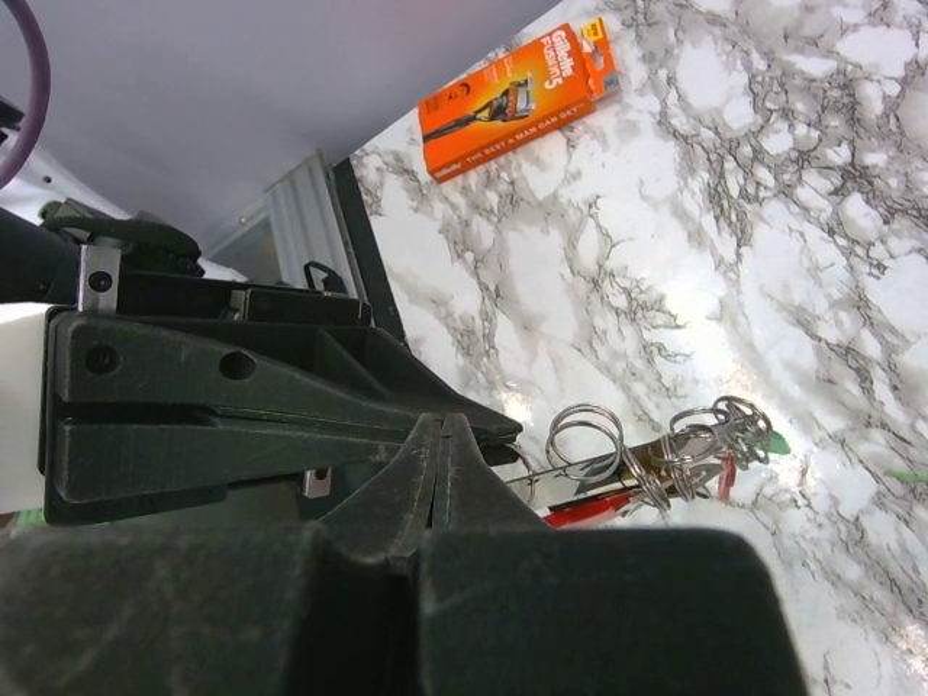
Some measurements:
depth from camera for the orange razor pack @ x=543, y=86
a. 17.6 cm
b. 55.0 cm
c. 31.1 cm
b.
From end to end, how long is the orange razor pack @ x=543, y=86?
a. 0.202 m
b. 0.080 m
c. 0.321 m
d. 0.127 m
a.
